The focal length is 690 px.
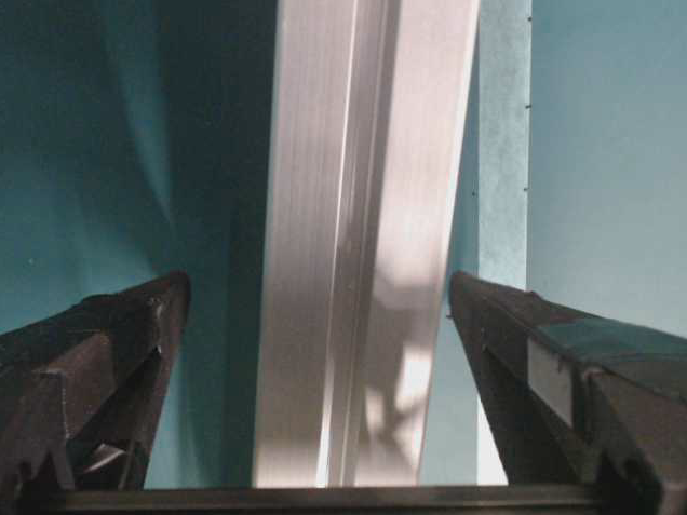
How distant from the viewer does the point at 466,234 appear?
0.551ft

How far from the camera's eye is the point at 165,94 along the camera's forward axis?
16.1 centimetres

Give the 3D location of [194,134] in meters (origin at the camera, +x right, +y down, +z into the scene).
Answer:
(-0.035, -0.029, 0.163)

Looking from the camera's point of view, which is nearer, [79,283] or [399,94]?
[399,94]

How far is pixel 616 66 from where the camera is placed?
0.158 meters

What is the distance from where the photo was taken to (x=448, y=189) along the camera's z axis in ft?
0.380

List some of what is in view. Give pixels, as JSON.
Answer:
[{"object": "rail", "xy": [364, 270]}]

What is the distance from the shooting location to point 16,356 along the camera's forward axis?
0.305ft

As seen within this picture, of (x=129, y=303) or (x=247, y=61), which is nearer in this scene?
(x=129, y=303)

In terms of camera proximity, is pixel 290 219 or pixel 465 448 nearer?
pixel 290 219

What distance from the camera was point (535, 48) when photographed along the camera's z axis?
0.157 meters

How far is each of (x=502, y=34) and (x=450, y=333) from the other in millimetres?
73

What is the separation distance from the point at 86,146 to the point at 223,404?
7.4 centimetres

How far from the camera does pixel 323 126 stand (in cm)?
11.4

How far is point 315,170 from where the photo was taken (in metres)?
0.115

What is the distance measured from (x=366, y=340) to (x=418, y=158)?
1.31 inches

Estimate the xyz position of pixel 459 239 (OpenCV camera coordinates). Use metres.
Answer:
(0.028, -0.004, 0.168)

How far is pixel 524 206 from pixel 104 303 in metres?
0.099
